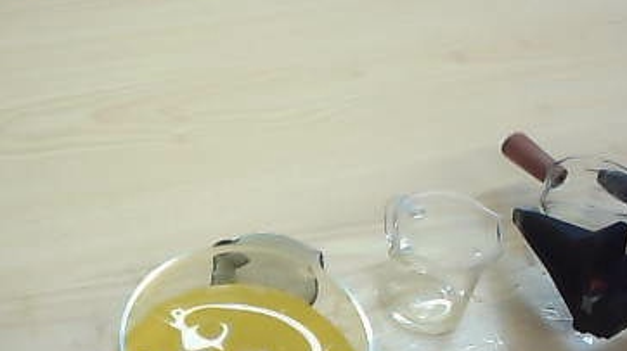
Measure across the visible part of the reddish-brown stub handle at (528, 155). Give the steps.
Actual span ≈ 3.6 cm
Edge pixels: (505, 138), (548, 169)
Apparent span = sqrt((548 - 505)^2 + (169 - 138)^2) = 53 px
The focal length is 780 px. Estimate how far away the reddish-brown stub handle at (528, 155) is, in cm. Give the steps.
Depth = focal length * actual span / apparent span = 780 * 3.6 / 53 = 53.0 cm
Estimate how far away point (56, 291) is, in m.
0.456
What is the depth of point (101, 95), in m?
0.589
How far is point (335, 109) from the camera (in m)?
0.596
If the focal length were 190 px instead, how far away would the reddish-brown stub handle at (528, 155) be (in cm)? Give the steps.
Depth = focal length * actual span / apparent span = 190 * 3.6 / 53 = 12.9 cm
